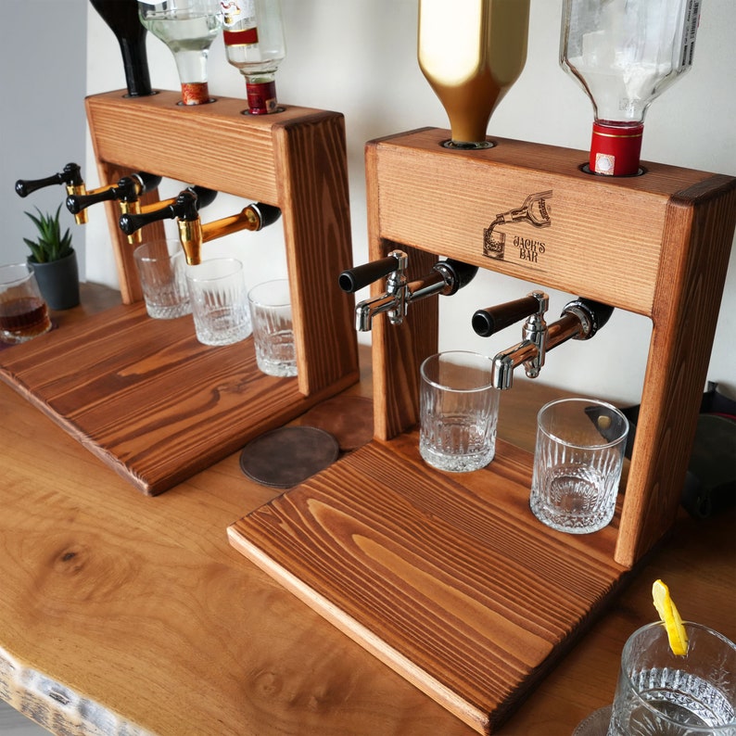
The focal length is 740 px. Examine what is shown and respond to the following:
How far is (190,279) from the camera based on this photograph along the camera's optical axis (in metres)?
1.03

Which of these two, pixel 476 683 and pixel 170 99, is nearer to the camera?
pixel 476 683

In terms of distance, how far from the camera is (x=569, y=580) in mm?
643

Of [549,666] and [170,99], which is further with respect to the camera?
[170,99]

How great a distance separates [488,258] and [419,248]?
0.29 feet

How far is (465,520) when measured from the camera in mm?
715

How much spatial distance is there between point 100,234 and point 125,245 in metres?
0.25

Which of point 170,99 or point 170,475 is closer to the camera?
point 170,475

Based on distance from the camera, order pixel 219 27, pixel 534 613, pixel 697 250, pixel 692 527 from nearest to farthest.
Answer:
1. pixel 697 250
2. pixel 534 613
3. pixel 692 527
4. pixel 219 27

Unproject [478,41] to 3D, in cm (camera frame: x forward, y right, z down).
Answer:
(58, 9, -25)

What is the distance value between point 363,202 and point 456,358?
1.02 feet

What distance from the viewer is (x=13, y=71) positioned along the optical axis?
145 centimetres

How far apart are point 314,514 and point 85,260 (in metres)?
0.95

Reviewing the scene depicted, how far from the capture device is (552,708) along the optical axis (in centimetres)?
56

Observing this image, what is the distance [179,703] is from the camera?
561 millimetres

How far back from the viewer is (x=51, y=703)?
0.59 metres

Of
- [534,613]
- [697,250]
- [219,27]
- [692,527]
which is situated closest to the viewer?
[697,250]

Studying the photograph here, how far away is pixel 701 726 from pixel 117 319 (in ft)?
3.18

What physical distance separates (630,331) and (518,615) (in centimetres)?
39

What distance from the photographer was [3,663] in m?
0.62

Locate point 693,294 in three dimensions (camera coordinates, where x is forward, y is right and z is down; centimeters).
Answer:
(54, 24, -5)

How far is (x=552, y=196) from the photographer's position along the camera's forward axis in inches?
22.3

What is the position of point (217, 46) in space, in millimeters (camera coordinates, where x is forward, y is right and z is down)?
(1056, -214, -456)
